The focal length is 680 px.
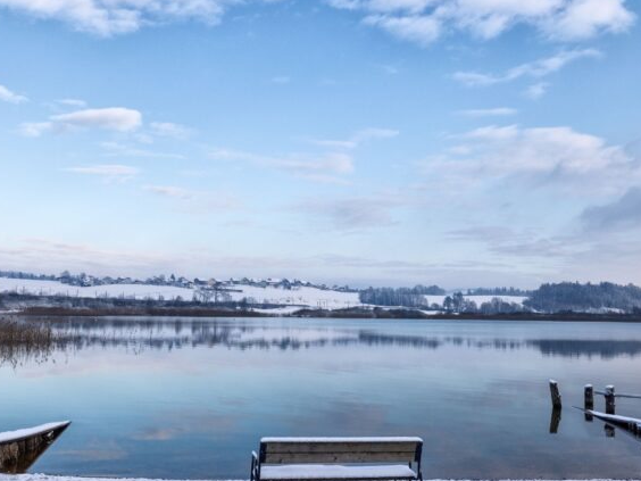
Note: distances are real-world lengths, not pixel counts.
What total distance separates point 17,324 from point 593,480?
169 feet

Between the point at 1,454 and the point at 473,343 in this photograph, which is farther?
the point at 473,343

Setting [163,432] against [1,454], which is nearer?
[1,454]

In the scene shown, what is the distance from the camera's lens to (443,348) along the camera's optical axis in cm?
6391

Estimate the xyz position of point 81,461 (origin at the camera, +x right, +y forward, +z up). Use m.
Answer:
(-5.92, 17.05, -5.48)

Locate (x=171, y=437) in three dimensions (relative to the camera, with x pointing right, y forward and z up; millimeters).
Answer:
(-4373, 20054, -5786)

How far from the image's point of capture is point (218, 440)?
19.7m

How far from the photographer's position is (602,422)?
2475 centimetres

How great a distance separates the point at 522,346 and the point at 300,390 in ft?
145

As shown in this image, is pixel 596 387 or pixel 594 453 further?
pixel 596 387

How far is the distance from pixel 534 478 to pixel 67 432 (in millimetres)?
13642

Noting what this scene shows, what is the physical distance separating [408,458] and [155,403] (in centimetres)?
1872

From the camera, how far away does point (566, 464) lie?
17.5 metres

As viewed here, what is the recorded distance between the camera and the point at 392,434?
2102 cm

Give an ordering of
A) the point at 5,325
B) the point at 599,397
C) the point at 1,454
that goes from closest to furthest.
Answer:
the point at 1,454
the point at 599,397
the point at 5,325

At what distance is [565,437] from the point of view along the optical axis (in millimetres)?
21520

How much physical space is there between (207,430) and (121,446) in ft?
10.3

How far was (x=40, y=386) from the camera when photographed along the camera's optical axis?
30.6 metres

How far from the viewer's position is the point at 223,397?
95.0 feet

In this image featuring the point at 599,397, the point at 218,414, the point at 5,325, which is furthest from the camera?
the point at 5,325

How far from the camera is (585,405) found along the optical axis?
89.5 ft

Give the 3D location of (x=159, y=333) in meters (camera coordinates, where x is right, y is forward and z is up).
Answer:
(-18.50, 78.99, -10.80)

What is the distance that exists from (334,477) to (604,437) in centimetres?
1571
